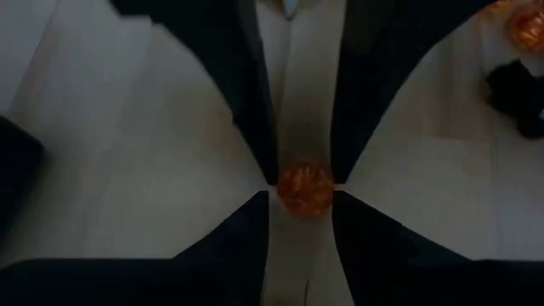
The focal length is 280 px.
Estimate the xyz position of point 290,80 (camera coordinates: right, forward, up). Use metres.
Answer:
(0.007, 0.131, 0.035)

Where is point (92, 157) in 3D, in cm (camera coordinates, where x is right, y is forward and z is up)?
(-8.4, 12.5, -0.2)

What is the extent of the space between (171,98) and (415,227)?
4.77 inches

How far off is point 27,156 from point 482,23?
220 mm

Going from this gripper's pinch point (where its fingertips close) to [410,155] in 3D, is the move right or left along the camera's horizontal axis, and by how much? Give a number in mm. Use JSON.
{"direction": "right", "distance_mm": 47}

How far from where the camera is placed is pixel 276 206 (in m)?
0.114

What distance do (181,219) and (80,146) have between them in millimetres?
62

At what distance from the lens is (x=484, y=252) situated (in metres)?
0.104

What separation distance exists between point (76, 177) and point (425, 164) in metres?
0.152

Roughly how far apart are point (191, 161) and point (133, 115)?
0.038m

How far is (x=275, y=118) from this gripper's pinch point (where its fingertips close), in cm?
3.9

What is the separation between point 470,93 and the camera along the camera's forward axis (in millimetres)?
124

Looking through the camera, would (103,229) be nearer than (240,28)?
No

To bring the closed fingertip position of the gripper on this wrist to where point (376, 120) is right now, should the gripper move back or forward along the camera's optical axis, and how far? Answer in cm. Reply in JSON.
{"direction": "back", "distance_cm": 2.2}

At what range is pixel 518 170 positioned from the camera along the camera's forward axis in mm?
112

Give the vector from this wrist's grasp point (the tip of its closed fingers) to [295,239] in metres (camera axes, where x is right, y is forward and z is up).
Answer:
(-0.003, 0.001, -0.015)

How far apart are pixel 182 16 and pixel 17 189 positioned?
11.5 centimetres

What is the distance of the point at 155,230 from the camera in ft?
0.374

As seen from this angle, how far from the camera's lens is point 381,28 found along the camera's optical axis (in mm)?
66

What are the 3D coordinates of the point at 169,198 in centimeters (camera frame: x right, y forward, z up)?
(-4.5, 11.8, -1.9)

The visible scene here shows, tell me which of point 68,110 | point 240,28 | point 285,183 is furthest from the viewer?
point 68,110

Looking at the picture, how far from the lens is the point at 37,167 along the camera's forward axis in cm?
12.5

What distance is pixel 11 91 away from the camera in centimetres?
13.9

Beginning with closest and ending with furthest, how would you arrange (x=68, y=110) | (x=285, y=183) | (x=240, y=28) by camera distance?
1. (x=240, y=28)
2. (x=285, y=183)
3. (x=68, y=110)

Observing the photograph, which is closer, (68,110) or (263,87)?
(263,87)

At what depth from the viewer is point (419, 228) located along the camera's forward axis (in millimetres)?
108

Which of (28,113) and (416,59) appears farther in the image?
(28,113)
